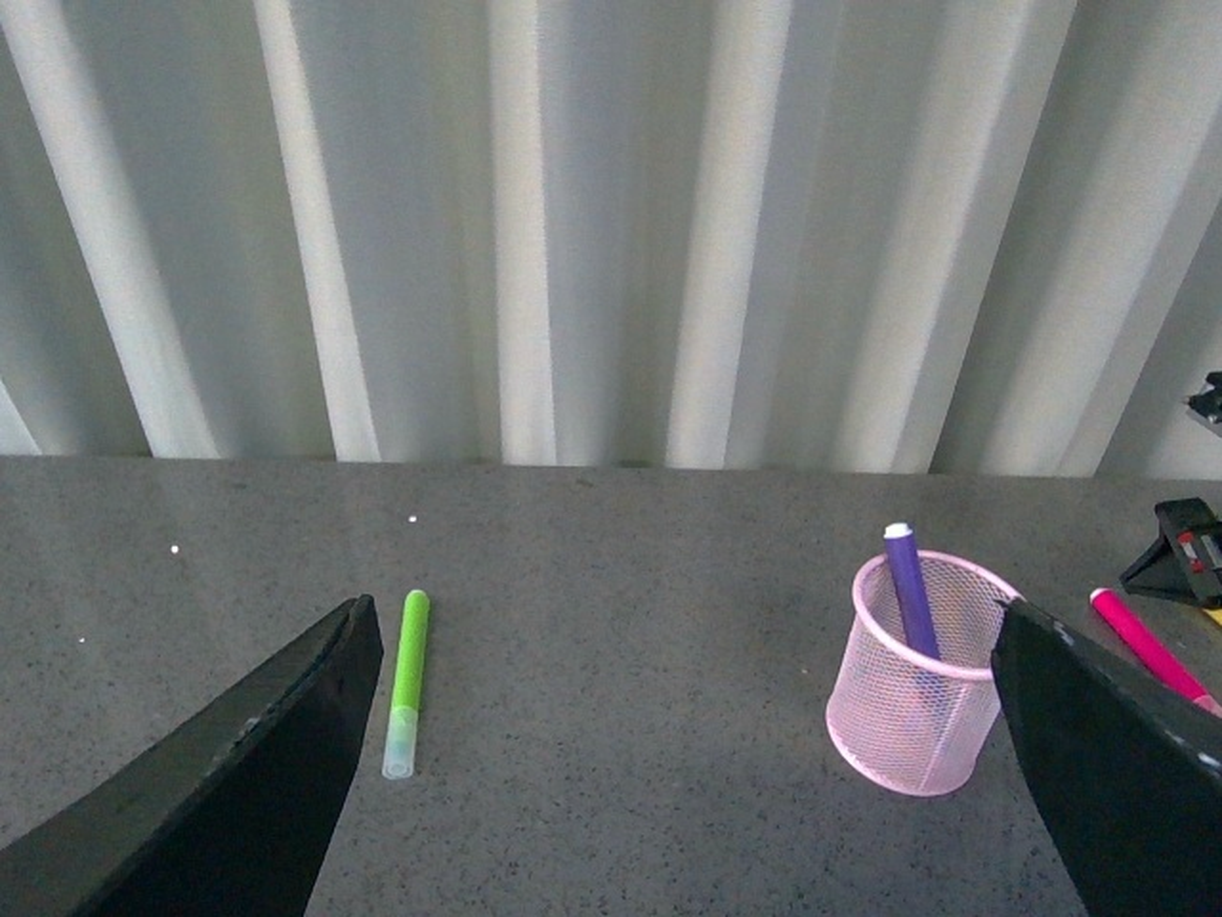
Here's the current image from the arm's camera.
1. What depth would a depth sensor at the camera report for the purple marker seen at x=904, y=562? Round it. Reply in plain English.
The purple marker seen at x=904, y=562 sits about 15 in away.
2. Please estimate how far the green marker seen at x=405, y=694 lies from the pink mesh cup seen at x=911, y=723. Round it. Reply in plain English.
Around 11 in, point to point.
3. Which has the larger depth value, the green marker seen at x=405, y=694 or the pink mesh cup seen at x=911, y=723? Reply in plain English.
The green marker is further.
